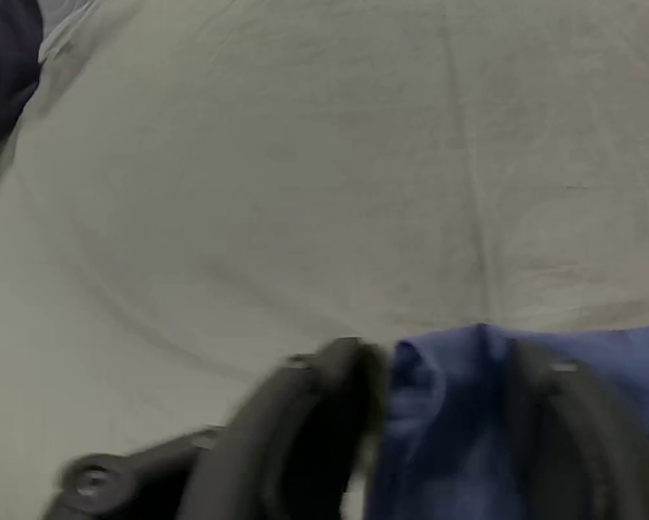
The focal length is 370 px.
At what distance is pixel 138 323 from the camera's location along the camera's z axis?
14.5cm

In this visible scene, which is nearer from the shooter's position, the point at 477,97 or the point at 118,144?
the point at 477,97

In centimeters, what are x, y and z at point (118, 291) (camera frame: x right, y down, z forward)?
(-9.4, 1.8, 15.6)

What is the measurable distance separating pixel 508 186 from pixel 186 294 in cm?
12.8

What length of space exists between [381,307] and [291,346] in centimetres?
3.1

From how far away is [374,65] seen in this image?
167 mm

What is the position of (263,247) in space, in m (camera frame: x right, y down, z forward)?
(-0.023, -0.004, 0.139)

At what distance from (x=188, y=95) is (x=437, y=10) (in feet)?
0.528

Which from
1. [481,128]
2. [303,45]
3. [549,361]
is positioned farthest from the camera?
[303,45]

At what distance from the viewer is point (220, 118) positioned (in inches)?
7.31

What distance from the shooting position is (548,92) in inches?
4.99

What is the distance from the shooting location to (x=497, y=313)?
0.101m

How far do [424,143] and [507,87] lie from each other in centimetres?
4.9

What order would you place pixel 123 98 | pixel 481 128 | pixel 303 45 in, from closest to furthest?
1. pixel 481 128
2. pixel 303 45
3. pixel 123 98

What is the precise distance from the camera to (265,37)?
0.215m

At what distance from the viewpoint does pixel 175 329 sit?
0.451 feet

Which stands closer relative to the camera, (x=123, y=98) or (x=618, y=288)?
(x=618, y=288)

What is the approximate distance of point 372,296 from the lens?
11.8cm

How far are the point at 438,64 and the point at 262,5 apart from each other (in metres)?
0.174

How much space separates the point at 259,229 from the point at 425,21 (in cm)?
14.8

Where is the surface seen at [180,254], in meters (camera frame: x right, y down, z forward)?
(-0.061, 0.000, 0.153)

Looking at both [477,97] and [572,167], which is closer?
[572,167]

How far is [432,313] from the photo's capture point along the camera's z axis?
0.355ft
